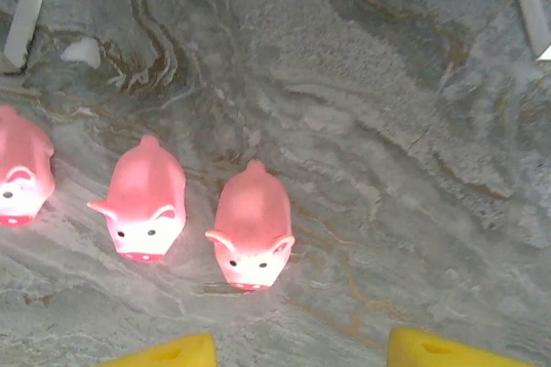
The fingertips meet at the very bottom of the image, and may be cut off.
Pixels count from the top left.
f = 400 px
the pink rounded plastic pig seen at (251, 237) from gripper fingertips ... 6.3 cm
